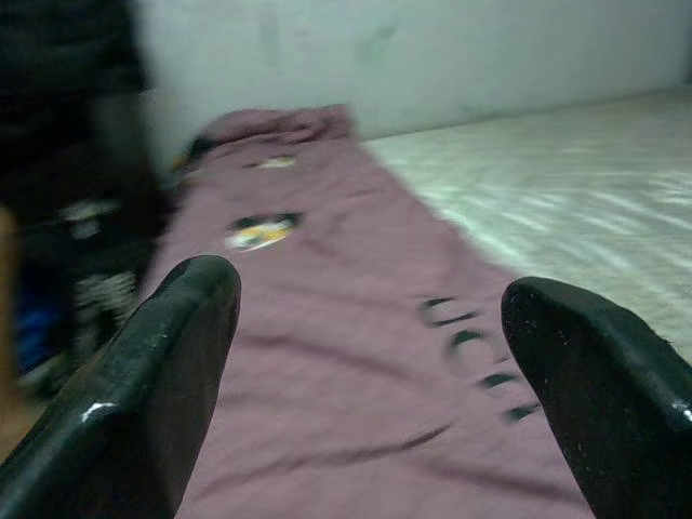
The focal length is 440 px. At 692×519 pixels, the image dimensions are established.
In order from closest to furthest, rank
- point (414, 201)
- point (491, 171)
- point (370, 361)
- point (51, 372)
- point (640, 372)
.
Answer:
point (640, 372) < point (370, 361) < point (414, 201) < point (491, 171) < point (51, 372)

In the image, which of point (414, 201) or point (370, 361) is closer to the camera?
point (370, 361)

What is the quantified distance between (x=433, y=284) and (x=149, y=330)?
384 millimetres

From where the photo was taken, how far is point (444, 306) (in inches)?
14.83

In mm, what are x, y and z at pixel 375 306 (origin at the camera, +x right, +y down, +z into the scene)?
(24, 44, 405)

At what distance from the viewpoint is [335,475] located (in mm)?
239

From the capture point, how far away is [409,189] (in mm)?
756

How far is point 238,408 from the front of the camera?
30.1cm

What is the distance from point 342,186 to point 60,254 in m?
0.654

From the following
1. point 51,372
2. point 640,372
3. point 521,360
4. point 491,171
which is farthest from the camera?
point 51,372

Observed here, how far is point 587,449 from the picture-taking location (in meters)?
0.072

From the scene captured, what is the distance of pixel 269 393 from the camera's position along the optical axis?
311mm

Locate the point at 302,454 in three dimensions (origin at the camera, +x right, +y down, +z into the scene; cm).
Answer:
(-2.8, 11.5, 25.6)

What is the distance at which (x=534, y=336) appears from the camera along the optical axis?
0.292 ft

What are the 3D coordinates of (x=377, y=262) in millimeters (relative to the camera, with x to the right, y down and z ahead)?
(32, 4, 499)

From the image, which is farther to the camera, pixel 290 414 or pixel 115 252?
pixel 115 252

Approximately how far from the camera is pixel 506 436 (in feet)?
0.809

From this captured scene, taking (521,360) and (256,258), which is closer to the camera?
(521,360)

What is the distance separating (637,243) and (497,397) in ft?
1.171

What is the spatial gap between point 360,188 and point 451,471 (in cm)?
60.3

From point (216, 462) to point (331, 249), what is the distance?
32.6 centimetres

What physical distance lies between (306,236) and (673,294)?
42.3 centimetres

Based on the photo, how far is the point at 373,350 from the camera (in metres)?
0.344
